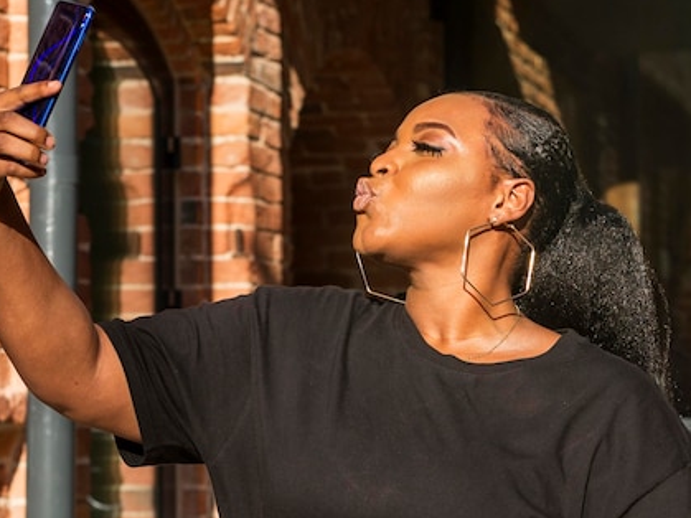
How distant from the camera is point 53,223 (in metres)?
4.74

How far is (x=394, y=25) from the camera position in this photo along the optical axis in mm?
8730

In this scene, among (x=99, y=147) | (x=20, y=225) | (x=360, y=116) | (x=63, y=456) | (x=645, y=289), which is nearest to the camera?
(x=20, y=225)

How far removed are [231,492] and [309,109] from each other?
6.38 metres

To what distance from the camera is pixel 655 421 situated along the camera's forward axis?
2622 millimetres

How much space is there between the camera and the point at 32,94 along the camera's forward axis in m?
2.35

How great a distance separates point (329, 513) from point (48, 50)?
0.64 meters

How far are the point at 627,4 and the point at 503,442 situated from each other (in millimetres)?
6847

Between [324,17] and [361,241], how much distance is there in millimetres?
5061

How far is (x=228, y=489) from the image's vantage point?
8.73 feet

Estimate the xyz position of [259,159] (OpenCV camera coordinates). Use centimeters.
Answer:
(-27, -32, 681)

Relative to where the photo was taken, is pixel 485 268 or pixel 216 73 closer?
pixel 485 268

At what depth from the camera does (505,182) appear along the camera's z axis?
282 centimetres

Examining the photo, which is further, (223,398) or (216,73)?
(216,73)

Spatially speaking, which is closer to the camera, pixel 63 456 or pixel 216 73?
pixel 63 456

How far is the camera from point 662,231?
926 centimetres

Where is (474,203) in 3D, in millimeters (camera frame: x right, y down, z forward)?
(168, -72, 2784)

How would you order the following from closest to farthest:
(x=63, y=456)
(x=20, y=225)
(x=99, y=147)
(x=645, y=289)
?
(x=20, y=225), (x=645, y=289), (x=63, y=456), (x=99, y=147)

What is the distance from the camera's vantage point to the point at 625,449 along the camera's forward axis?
2.59 m

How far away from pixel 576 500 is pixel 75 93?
8.17 feet

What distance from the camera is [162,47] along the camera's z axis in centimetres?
673

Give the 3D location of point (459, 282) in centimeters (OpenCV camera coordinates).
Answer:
(15, 3, 279)

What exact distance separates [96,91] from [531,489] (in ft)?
13.6
